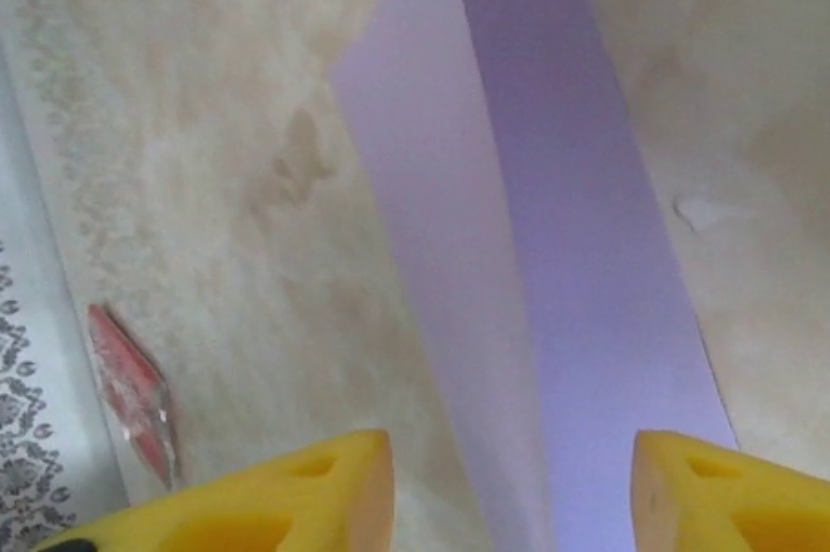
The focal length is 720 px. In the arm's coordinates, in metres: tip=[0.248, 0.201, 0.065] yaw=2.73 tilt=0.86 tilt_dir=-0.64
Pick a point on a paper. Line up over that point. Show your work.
Paper: pixel (546, 245)
Spot straight below the gripper: (750, 330)
Offset right in the picture ≈ -0.052 m
Offset up in the picture ≈ 0.004 m
Picture right, in the arm's axes = (cos(yaw), sin(yaw)) = (cos(2.73), sin(2.73)) = (-0.916, 0.400)
Picture up, in the arm's axes = (-sin(yaw), cos(yaw)) = (-0.400, -0.916)
Move = offset right · picture right + offset up · picture up = -0.052 · (-0.916, 0.400) + 0.004 · (-0.400, -0.916) = (0.046, -0.024) m
Target = tip + move = (0.248, 0.201) + (0.046, -0.024) = (0.294, 0.177) m
Distance to move = √(0.046² + (-0.024)²) = 0.052 m
Lined up before moving (within 0.02 m)? 0.052 ≥ 0.02, so no
